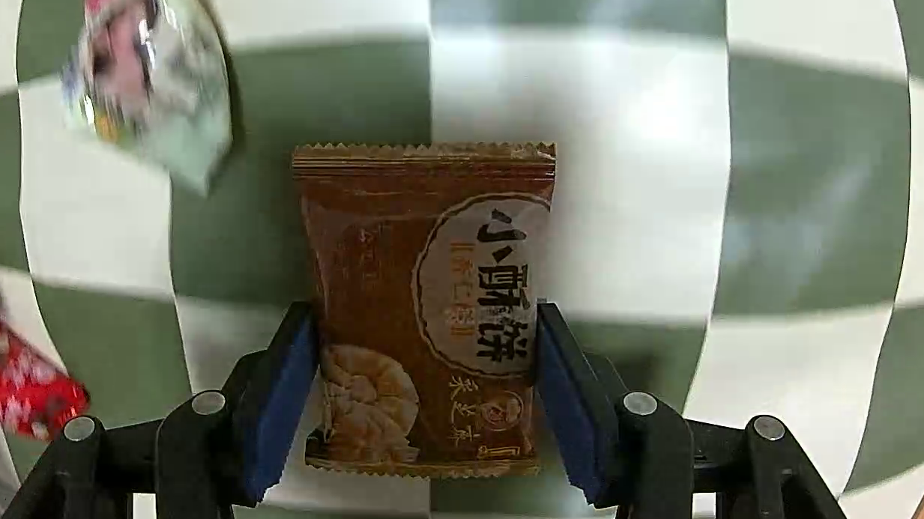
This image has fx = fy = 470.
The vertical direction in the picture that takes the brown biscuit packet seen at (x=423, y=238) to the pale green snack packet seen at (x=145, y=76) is up.
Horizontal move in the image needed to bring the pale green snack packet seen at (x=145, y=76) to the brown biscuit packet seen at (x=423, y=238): right.
